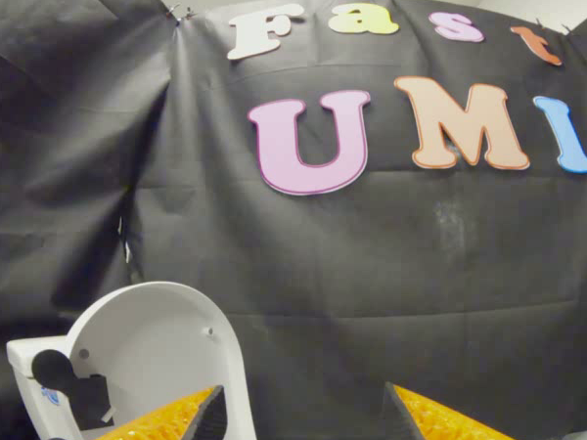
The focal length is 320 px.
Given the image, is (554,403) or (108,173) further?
(108,173)

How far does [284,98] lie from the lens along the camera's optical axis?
88.8 centimetres

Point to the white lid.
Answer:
(161, 357)

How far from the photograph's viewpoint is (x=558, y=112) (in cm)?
64.8

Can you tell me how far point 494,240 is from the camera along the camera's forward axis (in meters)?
0.606

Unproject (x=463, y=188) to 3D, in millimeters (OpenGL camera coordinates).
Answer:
(385, 97, -663)

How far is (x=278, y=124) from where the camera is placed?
0.859m

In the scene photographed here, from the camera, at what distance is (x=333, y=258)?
2.263ft

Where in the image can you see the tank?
(32,387)

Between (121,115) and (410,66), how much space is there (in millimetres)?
875

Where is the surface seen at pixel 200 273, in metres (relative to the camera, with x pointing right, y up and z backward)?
(-0.232, -0.145, -0.758)

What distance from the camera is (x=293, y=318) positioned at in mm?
664

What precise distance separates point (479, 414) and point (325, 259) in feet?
1.778

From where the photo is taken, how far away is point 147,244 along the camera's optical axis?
801 mm

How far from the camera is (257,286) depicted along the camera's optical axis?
0.710 m

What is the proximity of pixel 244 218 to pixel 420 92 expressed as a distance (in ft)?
2.025

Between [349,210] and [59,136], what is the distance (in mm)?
787

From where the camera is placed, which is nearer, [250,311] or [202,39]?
[250,311]

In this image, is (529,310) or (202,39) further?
(202,39)
